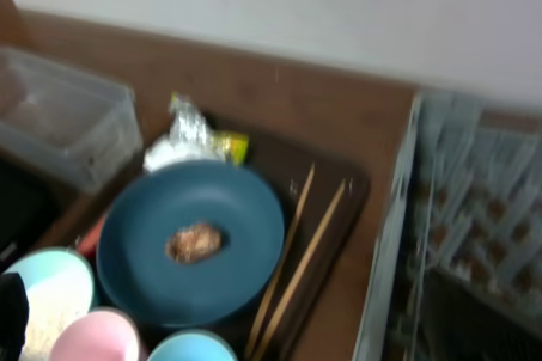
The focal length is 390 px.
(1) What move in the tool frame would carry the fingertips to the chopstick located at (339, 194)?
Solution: right: 13.7 cm; down: 16.1 cm; forward: 34.4 cm
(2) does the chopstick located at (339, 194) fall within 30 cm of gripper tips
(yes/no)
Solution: no
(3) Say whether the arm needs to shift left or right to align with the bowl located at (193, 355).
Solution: left
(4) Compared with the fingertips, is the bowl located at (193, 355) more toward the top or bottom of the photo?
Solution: bottom
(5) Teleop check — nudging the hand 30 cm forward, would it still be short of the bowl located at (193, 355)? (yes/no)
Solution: no
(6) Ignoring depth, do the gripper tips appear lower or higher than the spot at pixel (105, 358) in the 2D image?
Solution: higher
